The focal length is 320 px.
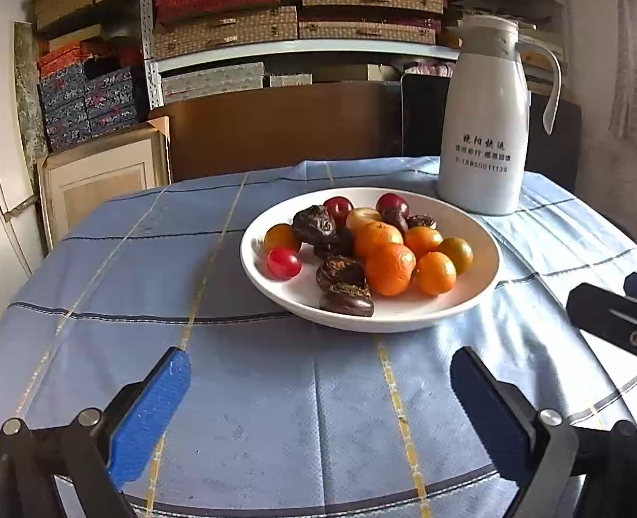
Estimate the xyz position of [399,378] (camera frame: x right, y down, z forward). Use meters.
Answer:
(0.056, 0.083, 0.206)

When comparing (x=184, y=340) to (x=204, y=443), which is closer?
(x=204, y=443)

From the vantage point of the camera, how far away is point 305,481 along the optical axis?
14.7 centimetres

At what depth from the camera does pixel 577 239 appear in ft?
1.133

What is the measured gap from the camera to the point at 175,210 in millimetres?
471

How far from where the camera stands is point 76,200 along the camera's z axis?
98.5cm

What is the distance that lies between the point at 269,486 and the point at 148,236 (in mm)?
370

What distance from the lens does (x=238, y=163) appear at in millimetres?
1099

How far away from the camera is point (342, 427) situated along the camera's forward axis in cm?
17.7

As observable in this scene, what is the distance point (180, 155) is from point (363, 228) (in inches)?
39.19

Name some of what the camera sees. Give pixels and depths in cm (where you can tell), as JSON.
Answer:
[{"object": "tall white thermos jug", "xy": [482, 128], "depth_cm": 36.6}, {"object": "white plate", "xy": [482, 279]}, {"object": "blue checked cloth", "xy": [273, 414], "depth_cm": 18.7}]

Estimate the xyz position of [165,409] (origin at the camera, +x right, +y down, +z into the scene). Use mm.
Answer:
(-50, 49, 87)

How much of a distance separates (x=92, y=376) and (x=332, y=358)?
0.658 feet

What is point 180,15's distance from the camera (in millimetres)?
768

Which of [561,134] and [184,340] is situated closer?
[184,340]

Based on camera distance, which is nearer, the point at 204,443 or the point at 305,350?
the point at 204,443

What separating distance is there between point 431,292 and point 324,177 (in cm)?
35.3

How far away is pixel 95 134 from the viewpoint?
1.030 metres
